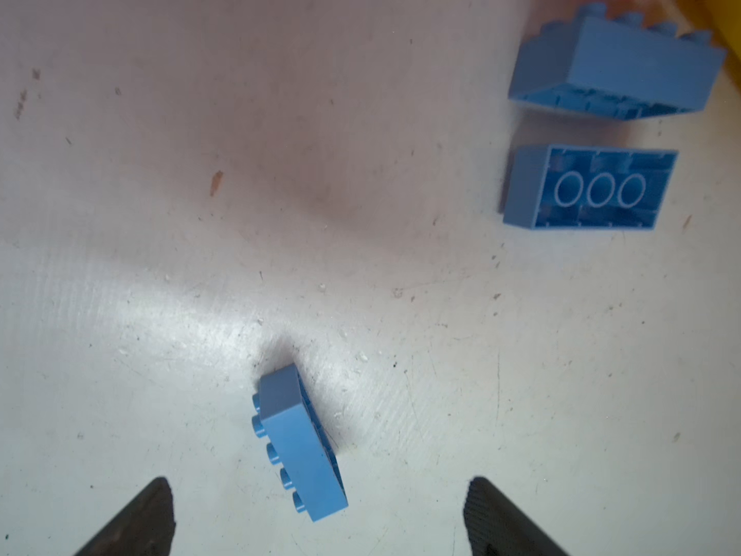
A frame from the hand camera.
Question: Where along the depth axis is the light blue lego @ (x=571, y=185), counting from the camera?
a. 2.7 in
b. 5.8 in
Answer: b

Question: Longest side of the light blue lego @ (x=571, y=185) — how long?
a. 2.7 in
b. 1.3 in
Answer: a

